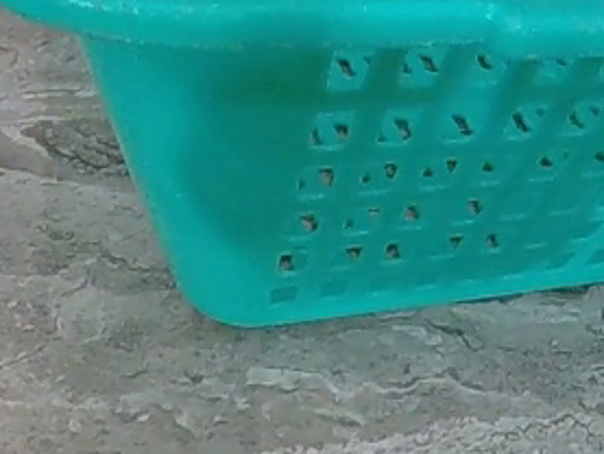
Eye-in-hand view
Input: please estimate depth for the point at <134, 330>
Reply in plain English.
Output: The distance from the camera to the point at <134, 330> is 18.8cm.
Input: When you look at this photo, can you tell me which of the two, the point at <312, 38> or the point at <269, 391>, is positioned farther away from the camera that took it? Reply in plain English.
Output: As for the point at <312, 38> and the point at <269, 391>, the farther away is the point at <269, 391>.
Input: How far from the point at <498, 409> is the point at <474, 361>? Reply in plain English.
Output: The point at <498, 409> lies at a distance from the point at <474, 361> of about 1.3cm.
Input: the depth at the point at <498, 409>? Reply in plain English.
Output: The point at <498, 409> has a depth from the camera of 18.2cm.
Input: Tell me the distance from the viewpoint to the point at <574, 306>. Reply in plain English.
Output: The distance from the camera to the point at <574, 306> comes out to 20.6cm.
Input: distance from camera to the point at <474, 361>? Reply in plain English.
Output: The range from the camera to the point at <474, 361> is 19.1cm.
